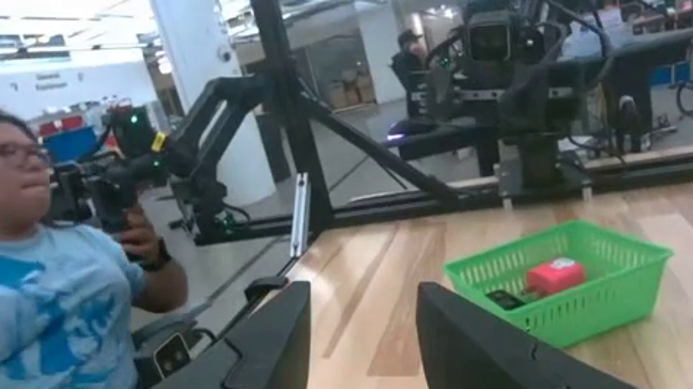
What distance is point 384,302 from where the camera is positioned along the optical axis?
0.534m

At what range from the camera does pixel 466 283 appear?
41.8 cm

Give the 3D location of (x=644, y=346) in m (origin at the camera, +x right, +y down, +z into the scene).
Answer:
(0.229, 0.117, 0.369)

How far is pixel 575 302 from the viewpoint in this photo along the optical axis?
0.376 metres

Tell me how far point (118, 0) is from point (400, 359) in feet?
14.465

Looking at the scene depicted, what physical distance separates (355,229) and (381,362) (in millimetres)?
388

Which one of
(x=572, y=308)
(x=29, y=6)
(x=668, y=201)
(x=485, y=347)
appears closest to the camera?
(x=485, y=347)

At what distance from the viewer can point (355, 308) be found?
54.0 cm

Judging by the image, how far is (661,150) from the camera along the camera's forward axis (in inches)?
30.01

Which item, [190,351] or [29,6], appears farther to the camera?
[29,6]

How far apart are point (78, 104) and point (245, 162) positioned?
156.2 cm

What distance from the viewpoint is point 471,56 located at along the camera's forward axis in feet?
1.815

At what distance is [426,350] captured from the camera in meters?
0.097

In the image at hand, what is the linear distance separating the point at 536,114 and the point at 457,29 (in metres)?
0.140

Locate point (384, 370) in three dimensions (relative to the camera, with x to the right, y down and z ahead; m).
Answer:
(0.033, 0.156, 0.413)

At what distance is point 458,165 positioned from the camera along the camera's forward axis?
3.751 ft

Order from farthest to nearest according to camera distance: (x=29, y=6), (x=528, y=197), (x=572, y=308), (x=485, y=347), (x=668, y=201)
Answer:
(x=29, y=6)
(x=528, y=197)
(x=668, y=201)
(x=572, y=308)
(x=485, y=347)

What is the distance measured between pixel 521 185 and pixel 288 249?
382mm

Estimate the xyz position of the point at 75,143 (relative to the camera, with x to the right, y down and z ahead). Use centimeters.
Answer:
(-194.3, -36.6, 330.1)

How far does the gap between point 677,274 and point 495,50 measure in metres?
0.290

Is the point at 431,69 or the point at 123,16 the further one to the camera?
the point at 123,16

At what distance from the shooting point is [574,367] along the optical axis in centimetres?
6.7
